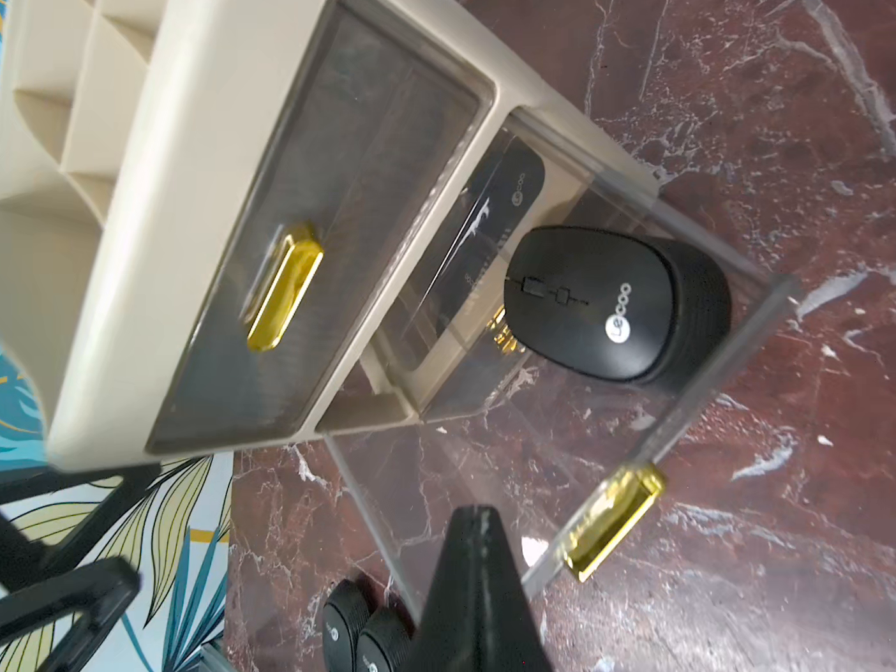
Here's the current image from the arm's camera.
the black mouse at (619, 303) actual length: 9.5 cm
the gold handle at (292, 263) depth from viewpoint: 14.9 cm
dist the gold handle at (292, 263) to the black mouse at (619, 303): 12.0 cm
